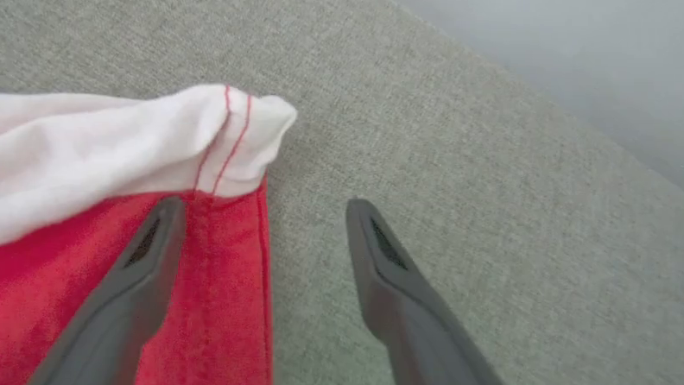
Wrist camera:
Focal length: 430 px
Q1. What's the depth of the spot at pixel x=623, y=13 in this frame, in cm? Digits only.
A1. 27.2

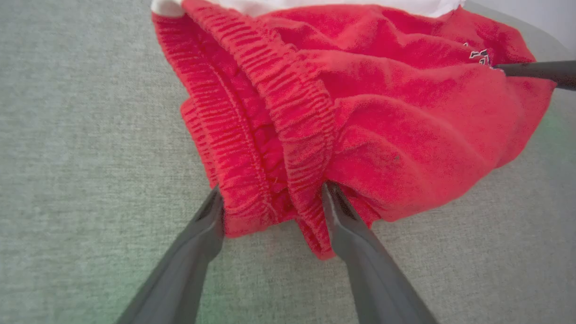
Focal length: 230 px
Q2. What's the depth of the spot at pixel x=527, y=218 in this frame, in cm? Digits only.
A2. 17.5

